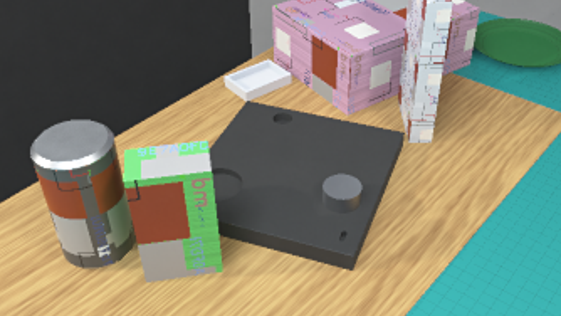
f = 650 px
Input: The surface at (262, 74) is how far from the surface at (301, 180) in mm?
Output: roughly 236 millimetres
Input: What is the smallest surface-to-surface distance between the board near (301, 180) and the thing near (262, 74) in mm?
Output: roughly 26 millimetres
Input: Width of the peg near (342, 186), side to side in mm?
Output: roughly 37 millimetres
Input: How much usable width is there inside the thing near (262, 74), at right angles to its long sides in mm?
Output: roughly 40 millimetres
